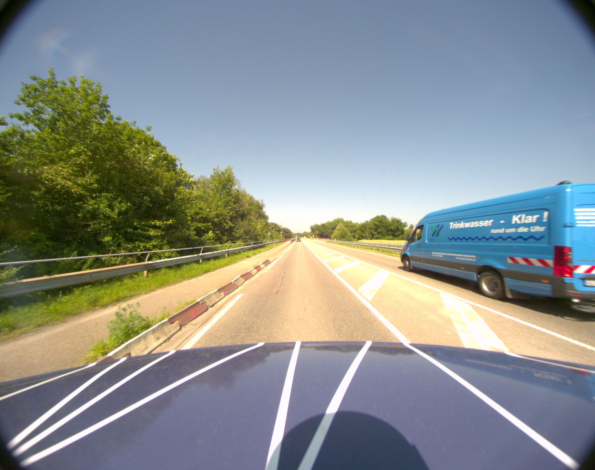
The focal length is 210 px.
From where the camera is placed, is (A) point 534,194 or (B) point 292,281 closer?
(A) point 534,194

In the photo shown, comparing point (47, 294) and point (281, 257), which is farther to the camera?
point (281, 257)

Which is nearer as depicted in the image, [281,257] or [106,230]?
[106,230]

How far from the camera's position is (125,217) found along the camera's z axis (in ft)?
28.8

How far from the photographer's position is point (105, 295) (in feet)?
18.0

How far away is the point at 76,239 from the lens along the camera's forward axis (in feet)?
25.5

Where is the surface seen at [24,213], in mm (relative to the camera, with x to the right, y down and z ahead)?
(-7998, -705, 6093)

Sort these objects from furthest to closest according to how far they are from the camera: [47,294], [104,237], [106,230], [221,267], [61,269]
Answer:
[221,267] → [106,230] → [104,237] → [61,269] → [47,294]

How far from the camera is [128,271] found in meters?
6.92

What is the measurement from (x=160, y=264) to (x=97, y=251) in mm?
2397

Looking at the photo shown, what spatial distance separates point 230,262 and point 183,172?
577 cm

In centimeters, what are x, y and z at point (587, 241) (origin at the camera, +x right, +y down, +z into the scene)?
(478, 7, 346)

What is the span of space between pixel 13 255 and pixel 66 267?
106 cm

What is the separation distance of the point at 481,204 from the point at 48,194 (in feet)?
45.0

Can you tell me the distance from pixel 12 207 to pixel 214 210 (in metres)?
11.8

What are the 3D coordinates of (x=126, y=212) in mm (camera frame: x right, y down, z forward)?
(-7723, -1110, 9366)

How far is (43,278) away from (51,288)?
3.64ft

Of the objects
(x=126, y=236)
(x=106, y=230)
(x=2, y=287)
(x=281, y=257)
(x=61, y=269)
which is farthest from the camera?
(x=281, y=257)

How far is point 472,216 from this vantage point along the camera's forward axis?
231 inches

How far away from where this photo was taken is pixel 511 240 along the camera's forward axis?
4.68 meters

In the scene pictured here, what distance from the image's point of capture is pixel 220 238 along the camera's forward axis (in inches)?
740

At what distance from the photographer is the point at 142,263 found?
28.8 ft

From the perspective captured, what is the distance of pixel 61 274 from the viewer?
5.77 metres
